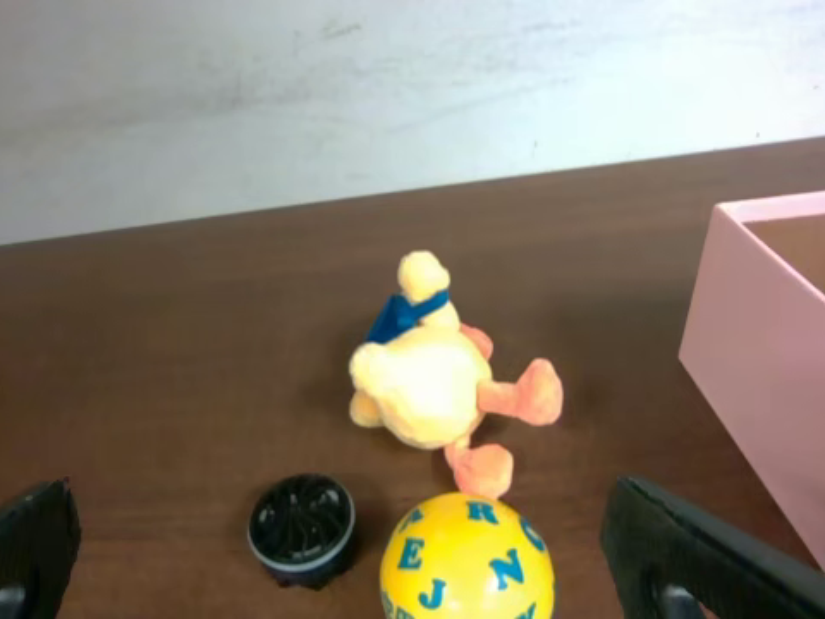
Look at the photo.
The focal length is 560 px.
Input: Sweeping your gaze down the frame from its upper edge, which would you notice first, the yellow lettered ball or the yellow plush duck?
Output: the yellow plush duck
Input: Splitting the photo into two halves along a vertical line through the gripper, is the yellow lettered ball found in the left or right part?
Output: right
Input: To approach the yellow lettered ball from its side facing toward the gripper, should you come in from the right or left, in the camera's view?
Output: left
